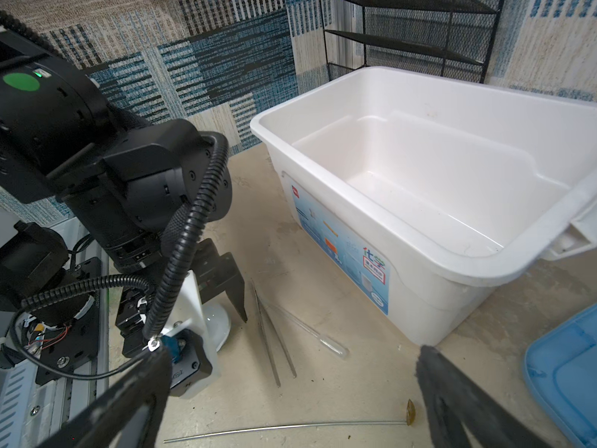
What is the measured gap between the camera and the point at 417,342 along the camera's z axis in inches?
10.45

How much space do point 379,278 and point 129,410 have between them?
0.22m

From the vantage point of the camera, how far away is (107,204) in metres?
0.20

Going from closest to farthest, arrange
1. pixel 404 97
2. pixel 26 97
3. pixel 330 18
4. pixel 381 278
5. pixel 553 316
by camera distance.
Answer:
pixel 26 97
pixel 381 278
pixel 553 316
pixel 404 97
pixel 330 18

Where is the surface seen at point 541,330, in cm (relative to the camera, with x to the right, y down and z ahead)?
(25.4, 10.5, 26.8)

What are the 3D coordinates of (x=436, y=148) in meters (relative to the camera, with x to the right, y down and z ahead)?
(0.197, -0.101, 0.362)

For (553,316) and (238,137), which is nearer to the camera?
(553,316)

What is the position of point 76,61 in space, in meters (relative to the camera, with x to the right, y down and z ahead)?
(-0.431, -0.295, 0.479)

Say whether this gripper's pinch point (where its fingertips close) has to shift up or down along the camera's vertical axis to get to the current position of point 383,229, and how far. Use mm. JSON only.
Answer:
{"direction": "up", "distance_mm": 46}

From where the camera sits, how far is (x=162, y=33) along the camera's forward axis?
0.52 m

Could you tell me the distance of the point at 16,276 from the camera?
291 mm

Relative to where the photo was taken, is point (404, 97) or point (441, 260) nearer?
point (441, 260)

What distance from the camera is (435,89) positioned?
1.088 feet

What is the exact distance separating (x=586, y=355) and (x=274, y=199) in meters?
0.44

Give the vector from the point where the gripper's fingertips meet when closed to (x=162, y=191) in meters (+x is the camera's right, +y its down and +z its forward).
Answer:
(-0.093, -0.070, 0.080)

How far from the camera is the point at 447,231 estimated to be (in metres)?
0.37

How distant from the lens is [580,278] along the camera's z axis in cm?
29.8

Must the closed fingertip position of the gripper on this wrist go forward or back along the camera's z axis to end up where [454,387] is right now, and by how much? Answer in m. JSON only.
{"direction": "back", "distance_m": 0.019}

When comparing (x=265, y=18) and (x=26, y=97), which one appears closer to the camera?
(x=26, y=97)

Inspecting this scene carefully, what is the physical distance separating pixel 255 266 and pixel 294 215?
0.10 m

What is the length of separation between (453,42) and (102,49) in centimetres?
69.0

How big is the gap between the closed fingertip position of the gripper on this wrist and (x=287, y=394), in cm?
21.2

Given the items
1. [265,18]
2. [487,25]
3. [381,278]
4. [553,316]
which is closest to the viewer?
[381,278]

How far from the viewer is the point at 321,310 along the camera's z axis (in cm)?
32.6

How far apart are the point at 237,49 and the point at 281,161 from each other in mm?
453

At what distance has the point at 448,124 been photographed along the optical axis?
33.4cm

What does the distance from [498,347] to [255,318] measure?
0.27 meters
